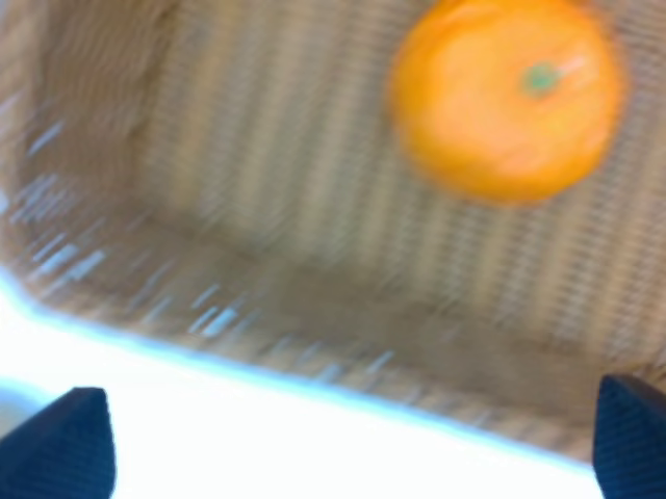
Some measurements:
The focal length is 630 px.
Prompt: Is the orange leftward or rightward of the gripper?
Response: I'd say right.

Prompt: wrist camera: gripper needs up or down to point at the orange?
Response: Needs to go up.

